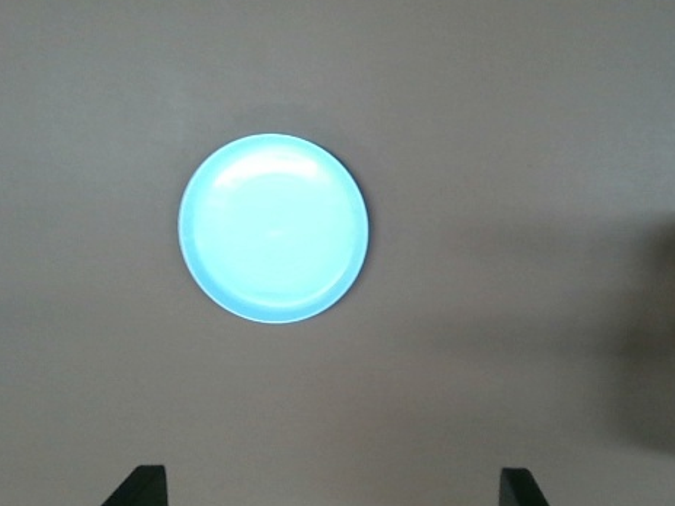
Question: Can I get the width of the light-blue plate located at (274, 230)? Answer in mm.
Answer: 186

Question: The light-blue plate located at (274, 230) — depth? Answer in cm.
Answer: 56.7

